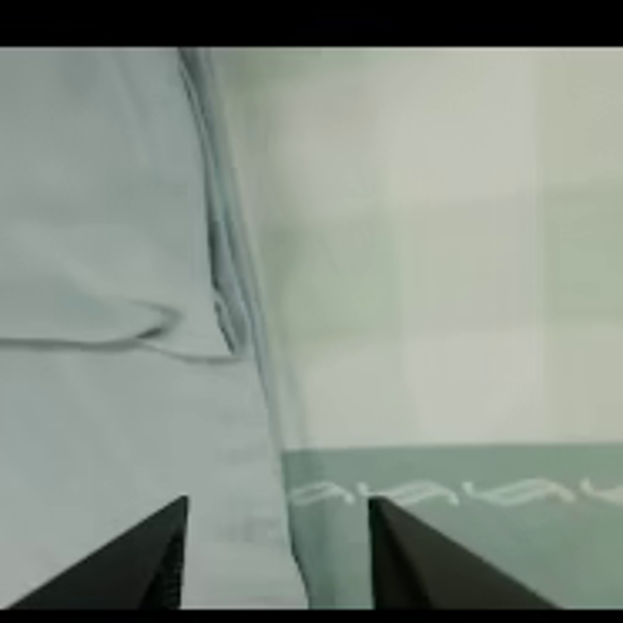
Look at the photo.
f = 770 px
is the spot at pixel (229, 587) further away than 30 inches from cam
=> no
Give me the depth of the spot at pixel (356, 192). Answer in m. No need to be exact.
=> 0.23 metres
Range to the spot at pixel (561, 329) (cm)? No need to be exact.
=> 23 centimetres
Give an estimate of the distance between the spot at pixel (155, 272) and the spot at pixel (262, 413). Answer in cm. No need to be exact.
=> 6 centimetres
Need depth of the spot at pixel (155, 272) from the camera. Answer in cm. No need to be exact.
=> 26 centimetres
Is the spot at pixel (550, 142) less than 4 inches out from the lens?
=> no
